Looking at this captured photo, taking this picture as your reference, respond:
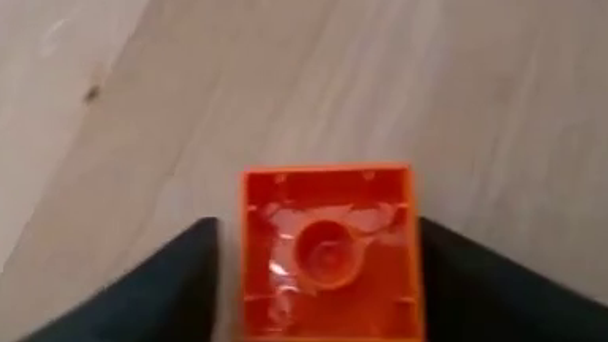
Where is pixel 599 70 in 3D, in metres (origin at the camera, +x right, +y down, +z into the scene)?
(0.064, -0.022, 0.117)

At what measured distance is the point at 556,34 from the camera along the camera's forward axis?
12.0 cm

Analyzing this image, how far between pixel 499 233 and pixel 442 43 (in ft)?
0.147

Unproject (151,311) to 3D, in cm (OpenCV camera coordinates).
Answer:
(-2.1, 1.9, 6.8)

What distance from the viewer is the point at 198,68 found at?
125 millimetres

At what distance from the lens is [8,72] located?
0.129 metres

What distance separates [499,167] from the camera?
0.372 ft

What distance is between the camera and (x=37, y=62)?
0.129 meters

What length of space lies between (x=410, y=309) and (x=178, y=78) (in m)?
0.077

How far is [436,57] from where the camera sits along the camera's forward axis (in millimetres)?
121

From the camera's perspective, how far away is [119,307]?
2.59 inches

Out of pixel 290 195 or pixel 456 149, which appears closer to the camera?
pixel 290 195

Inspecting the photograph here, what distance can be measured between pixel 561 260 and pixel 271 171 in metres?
0.062

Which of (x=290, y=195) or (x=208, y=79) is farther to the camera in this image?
(x=208, y=79)

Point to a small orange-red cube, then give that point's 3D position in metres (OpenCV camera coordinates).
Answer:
(326, 255), at (0.004, 0.015, 0.090)

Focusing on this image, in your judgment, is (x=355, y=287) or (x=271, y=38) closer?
(x=355, y=287)

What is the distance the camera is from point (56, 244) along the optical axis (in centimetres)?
11.7

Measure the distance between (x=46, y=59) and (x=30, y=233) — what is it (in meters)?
0.046
